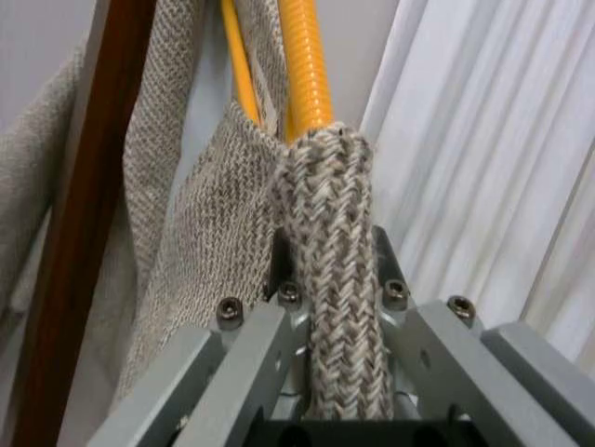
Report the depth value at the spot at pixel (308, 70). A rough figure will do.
Somewhere near 11 cm.

